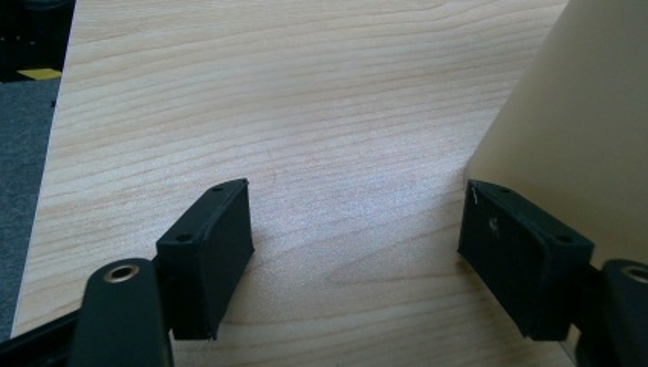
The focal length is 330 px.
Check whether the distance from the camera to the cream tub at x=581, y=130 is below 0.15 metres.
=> Yes
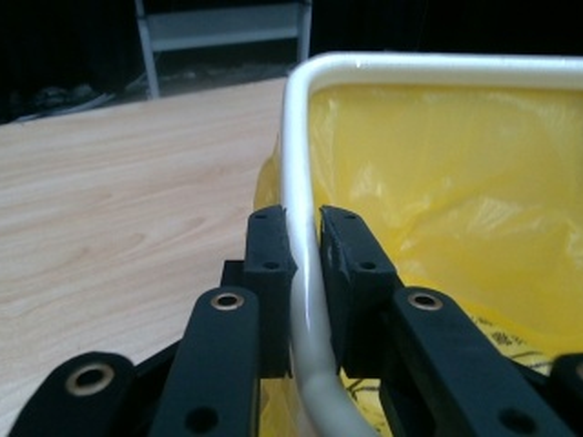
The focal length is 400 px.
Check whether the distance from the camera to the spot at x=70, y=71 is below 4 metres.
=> Yes
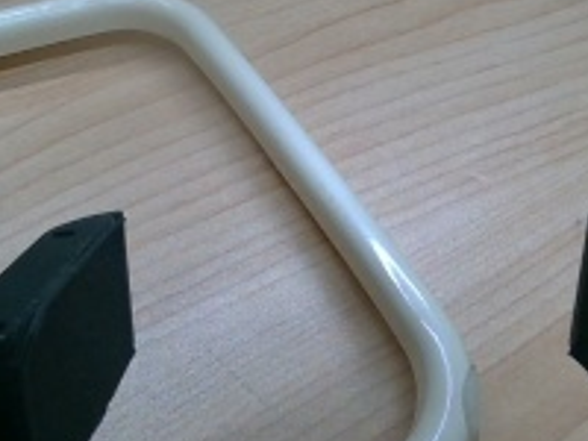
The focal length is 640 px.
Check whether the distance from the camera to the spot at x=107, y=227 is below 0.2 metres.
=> Yes
